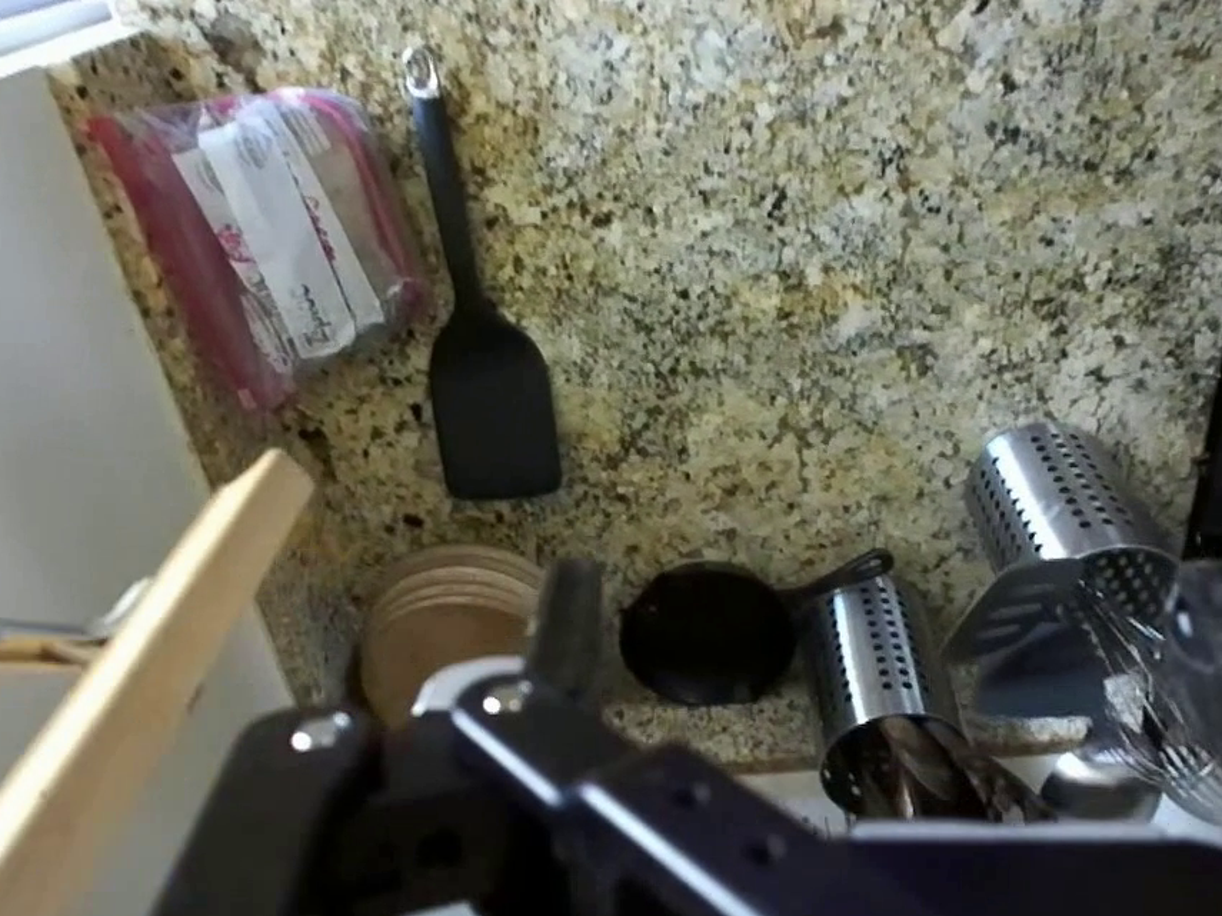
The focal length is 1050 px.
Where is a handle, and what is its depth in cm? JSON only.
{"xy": [418, 59], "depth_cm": 69.4}
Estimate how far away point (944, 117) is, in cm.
72.5
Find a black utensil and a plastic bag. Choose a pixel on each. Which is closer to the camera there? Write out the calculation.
Black utensil: pixel (703, 626), depth ≈ 93.2 cm
Plastic bag: pixel (252, 173), depth ≈ 65.8 cm
Comparison: 65.8 < 93.2
Closer: plastic bag
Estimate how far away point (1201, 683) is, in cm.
15.0
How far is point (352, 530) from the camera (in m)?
0.906
